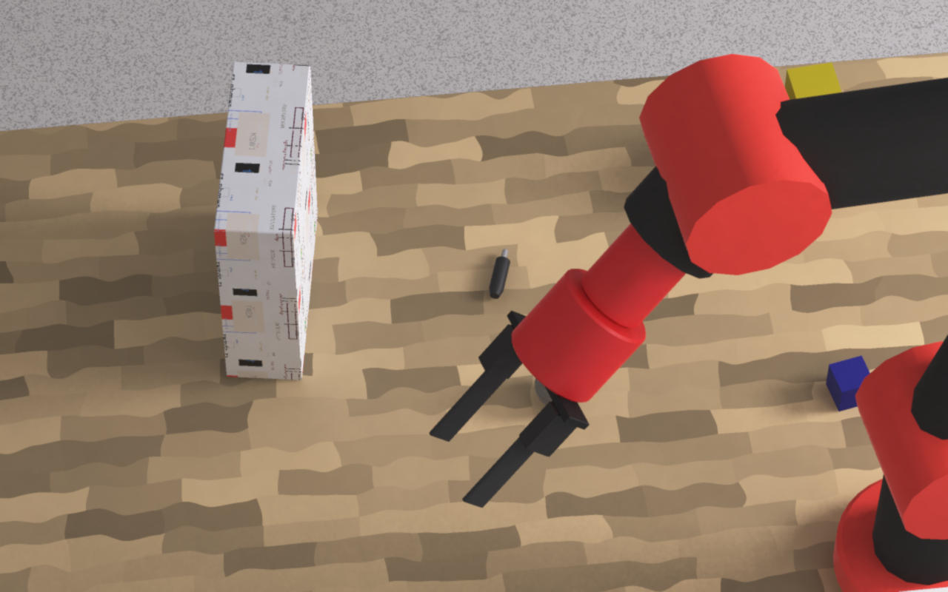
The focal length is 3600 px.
> Measure how far the plug at <499, 275> and the spot at <808, 261> are from each other.
About 0.26 metres apart.
> Distance of the plug at <499, 275> from the lens?
The plug at <499, 275> sits about 2.96 metres away.
> What depth does the camera see the spot at <175, 489> at?
2.85 metres or so.
> does the camera sit more than 1.6 metres from the spot at <866, 561>
Yes or no?
yes
> The cube at <846, 381> is how far from the box at <266, 220>?
approx 0.49 metres
> i need the depth for the cube at <846, 381>
I'd estimate 2.88 metres.
> How far from the spot at <400, 92> is the spot at <788, 241>?
Just about 1.55 metres.
> What's the length of the vector from the spot at <866, 391> to the spot at <866, 561>?
Looks like 0.17 metres.
